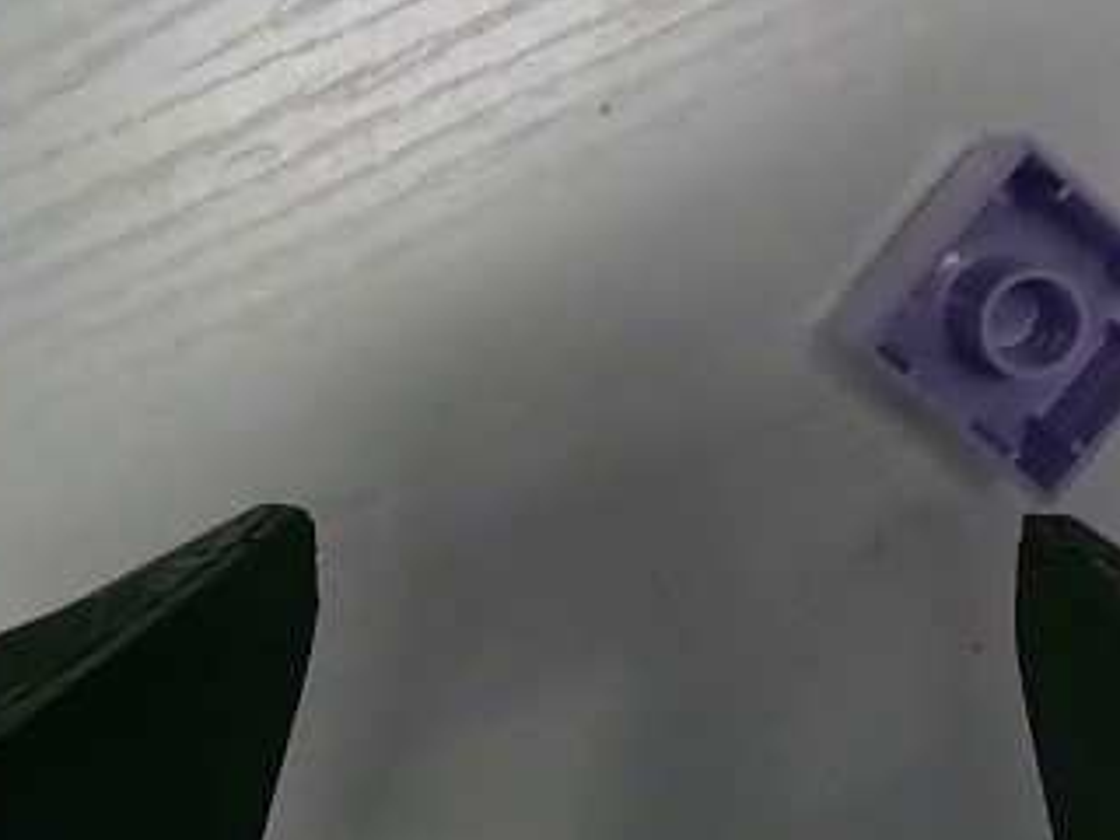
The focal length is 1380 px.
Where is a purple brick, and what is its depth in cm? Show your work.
Position in the image: (1009, 306)
Opposite edges: (936, 411), (1107, 212)
Span in the image = sqrt((1107 - 936)^2 + (411 - 212)^2) = 262 px
Real span: about 3.0 cm
Depth = focal length * real span / span in the image = 1380 * 3.0 / 262 = 15.8 cm
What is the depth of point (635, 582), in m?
0.18
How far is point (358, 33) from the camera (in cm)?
16.9
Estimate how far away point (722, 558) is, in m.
0.18
